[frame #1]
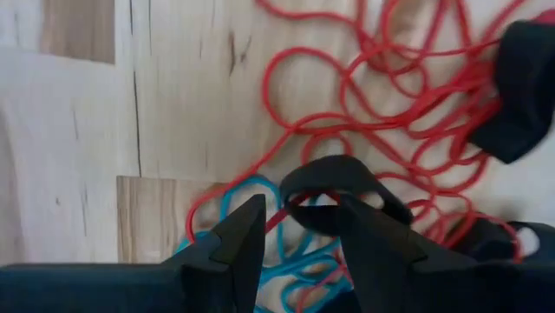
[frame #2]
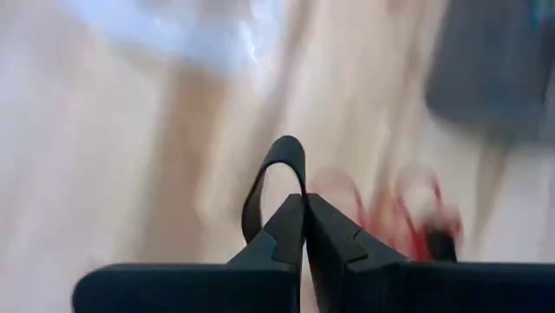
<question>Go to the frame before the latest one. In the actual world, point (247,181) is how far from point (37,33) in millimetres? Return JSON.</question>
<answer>{"result_mm": 82}</answer>
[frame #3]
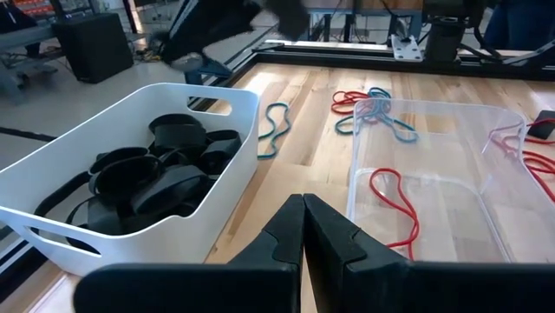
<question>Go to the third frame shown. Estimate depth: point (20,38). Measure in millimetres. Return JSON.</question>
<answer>{"result_mm": 2498}</answer>
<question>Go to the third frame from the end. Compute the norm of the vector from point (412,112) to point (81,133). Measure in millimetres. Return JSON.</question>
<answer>{"result_mm": 126}</answer>
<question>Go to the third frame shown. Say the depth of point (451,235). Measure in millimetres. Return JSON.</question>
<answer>{"result_mm": 232}</answer>
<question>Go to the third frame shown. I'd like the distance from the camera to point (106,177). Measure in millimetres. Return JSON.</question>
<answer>{"result_mm": 212}</answer>
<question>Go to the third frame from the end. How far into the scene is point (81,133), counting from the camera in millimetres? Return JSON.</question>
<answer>{"result_mm": 96}</answer>
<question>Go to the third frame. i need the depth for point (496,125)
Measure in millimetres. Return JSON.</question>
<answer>{"result_mm": 264}</answer>
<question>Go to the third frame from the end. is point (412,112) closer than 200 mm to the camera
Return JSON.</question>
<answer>{"result": true}</answer>
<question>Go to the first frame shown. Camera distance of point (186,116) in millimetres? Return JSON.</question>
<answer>{"result_mm": 102}</answer>
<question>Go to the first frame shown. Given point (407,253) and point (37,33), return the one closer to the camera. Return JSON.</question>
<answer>{"result": "point (407,253)"}</answer>
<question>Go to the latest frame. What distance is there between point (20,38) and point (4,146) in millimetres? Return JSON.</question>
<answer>{"result_mm": 1184}</answer>
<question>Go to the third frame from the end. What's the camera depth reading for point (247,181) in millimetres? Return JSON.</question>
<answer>{"result_mm": 115}</answer>
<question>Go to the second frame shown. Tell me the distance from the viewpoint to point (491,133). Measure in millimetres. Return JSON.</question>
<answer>{"result_mm": 251}</answer>
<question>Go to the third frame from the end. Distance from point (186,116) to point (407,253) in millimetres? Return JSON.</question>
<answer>{"result_mm": 82}</answer>
